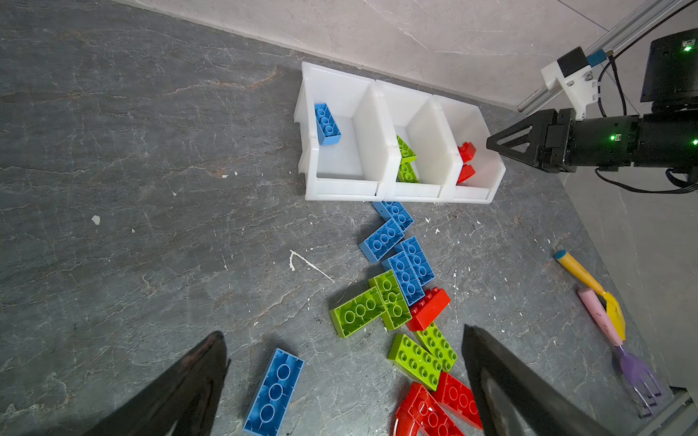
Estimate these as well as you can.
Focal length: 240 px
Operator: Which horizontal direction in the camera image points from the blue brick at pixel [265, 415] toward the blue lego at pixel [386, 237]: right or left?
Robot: right
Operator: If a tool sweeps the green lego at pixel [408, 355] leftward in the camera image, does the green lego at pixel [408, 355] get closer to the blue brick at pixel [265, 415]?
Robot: yes
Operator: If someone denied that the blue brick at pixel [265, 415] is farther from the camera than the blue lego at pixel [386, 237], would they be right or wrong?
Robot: right
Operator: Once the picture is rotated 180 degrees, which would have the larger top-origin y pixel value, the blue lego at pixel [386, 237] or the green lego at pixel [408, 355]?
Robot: the blue lego
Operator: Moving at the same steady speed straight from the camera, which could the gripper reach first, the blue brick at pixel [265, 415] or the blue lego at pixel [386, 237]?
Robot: the blue brick
